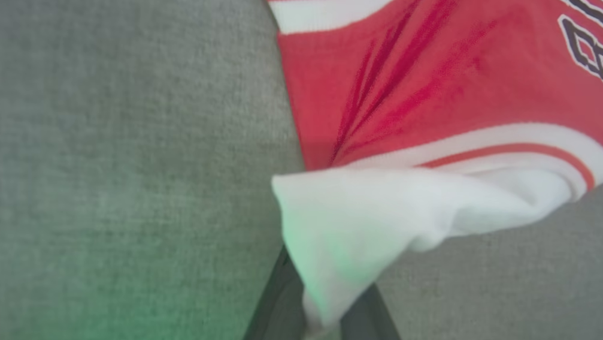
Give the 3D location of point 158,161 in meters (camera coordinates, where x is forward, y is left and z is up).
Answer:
(0.075, 0.036, 0.002)

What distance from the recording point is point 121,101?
7.3 centimetres

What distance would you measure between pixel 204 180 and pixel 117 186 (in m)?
0.020

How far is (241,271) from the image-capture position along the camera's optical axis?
82 mm

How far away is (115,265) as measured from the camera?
2.95 inches

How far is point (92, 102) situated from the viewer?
0.236 ft

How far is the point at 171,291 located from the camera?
0.078m

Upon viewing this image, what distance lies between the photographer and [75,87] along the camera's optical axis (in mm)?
71

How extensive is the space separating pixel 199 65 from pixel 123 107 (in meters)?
0.021

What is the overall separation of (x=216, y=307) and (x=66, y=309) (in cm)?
3.6

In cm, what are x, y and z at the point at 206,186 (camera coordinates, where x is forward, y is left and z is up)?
(8.0, 2.5, -0.4)

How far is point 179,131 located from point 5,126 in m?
0.038

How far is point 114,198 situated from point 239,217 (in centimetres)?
3.0

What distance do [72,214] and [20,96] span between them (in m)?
0.030

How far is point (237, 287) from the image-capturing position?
82 millimetres

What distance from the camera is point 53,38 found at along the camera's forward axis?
0.070 m

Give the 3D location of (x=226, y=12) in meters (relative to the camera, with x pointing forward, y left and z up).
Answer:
(0.081, 0.021, 0.044)

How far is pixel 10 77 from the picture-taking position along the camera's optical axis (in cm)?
6.8
